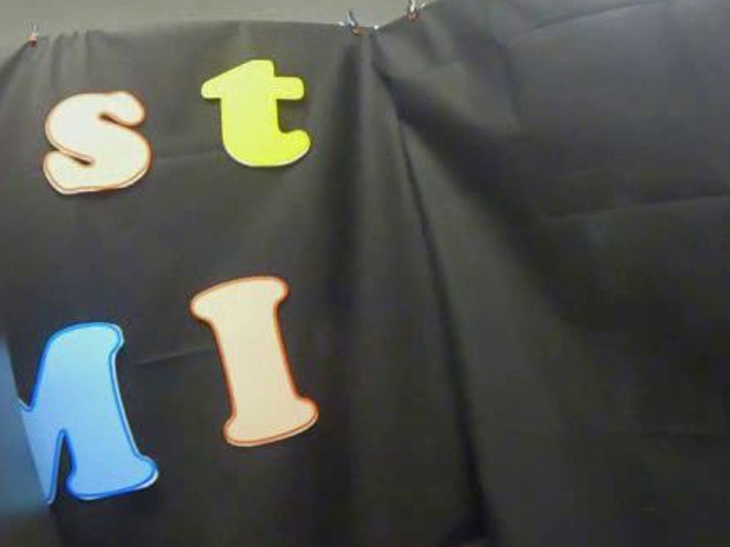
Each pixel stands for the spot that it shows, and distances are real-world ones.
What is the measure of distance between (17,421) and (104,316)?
0.975 ft

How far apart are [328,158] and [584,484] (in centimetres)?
75.3

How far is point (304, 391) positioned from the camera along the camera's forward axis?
2.710 feet

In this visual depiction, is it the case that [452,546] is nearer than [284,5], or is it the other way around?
[452,546]

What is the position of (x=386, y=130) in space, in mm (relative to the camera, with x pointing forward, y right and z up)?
(993, 42, 312)

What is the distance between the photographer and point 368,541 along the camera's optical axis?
2.632 feet

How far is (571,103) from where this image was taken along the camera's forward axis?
72.8 centimetres

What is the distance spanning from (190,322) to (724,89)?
2.764ft

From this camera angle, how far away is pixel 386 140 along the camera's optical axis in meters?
0.986

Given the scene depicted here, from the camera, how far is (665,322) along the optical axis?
0.636m

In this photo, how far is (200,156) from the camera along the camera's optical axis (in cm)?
84.3

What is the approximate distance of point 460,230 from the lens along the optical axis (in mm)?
875

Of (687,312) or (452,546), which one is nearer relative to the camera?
(687,312)

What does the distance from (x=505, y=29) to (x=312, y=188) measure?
0.462 metres

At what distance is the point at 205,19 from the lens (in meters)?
0.948

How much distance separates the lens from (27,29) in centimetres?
74.3

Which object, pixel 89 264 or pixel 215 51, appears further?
pixel 215 51

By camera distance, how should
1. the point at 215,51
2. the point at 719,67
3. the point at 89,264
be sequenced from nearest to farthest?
the point at 719,67, the point at 89,264, the point at 215,51

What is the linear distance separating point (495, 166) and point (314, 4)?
25.29 inches

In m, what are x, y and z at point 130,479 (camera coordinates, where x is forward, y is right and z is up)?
(0.623, -0.319, -0.301)

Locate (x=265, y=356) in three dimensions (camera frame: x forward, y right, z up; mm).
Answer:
(806, -152, -142)

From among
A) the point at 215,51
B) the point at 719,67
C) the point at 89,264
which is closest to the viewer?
the point at 719,67

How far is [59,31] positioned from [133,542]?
0.983 metres
